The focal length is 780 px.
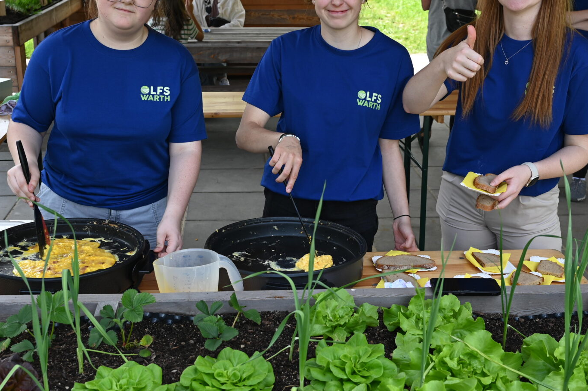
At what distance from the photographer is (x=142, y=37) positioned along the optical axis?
2404mm

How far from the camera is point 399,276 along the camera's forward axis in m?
2.16

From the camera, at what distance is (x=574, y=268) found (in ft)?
4.53

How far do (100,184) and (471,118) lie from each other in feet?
3.82

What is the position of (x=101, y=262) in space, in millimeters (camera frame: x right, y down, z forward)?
(-479, 168, 1947)

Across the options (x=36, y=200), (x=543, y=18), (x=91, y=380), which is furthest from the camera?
(x=543, y=18)

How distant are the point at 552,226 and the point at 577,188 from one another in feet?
9.00

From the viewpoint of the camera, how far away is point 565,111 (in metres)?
2.35

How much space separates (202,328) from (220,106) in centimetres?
347

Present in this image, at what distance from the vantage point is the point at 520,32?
2.36m

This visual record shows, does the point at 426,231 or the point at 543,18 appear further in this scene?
the point at 426,231

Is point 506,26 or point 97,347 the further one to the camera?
point 506,26

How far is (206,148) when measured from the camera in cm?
654

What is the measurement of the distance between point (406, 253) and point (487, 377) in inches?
35.6

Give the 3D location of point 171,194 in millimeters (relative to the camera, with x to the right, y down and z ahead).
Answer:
(-377, -3, 2415)

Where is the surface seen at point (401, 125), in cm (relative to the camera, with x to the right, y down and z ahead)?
(33, -22, 243)

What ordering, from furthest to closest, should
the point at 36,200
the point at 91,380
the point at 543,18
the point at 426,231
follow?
the point at 426,231 → the point at 543,18 → the point at 36,200 → the point at 91,380

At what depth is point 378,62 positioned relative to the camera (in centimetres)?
236

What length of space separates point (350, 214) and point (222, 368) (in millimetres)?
1102

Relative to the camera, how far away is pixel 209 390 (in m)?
1.40

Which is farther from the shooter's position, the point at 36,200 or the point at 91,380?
the point at 36,200

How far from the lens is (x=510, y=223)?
2481mm

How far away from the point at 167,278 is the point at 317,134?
2.36 ft
